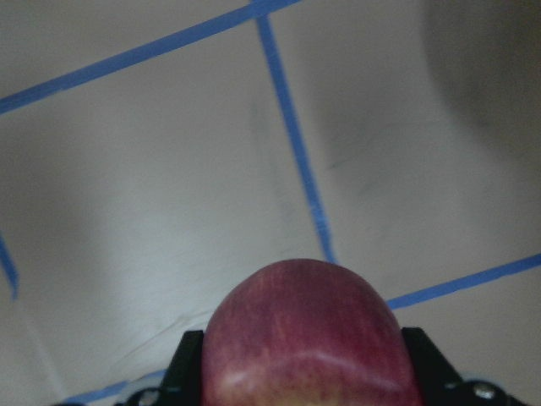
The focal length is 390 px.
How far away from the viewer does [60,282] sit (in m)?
0.31

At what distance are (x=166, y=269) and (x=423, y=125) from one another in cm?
22.0

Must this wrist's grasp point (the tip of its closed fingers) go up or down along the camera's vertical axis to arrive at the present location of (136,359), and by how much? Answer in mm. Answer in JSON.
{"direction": "down", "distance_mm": 70}

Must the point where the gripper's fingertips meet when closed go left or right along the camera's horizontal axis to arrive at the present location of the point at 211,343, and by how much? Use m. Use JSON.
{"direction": "left", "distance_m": 0.031}

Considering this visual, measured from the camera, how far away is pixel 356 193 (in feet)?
0.95

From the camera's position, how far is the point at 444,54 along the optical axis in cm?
27.0

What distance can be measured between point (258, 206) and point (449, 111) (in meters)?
0.15

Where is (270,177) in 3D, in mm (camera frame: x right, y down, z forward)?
(-2, -19, 289)

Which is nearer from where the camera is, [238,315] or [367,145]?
[238,315]

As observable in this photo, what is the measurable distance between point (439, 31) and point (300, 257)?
0.19 metres

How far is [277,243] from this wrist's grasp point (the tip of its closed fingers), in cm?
14.2

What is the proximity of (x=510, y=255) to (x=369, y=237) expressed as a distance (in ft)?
0.35

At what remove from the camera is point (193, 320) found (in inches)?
12.34

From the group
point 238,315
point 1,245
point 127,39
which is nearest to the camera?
point 238,315

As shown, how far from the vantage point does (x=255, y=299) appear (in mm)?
130

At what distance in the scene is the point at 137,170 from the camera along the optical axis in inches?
11.42

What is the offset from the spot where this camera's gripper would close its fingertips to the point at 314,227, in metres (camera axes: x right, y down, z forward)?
(0.020, -0.039, 0.136)

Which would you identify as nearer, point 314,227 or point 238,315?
point 238,315

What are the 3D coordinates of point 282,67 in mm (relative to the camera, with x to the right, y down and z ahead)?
(7, -94, 273)

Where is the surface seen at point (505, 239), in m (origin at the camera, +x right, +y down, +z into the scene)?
(0.176, 0.028, 0.296)

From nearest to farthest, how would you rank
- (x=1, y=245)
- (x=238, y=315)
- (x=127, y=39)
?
(x=238, y=315)
(x=127, y=39)
(x=1, y=245)

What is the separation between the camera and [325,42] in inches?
10.62

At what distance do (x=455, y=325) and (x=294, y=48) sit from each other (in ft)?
0.80

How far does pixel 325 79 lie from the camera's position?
0.28 meters

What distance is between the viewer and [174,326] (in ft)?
1.03

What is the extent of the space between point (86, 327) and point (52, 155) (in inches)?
5.48

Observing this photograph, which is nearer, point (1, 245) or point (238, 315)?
point (238, 315)
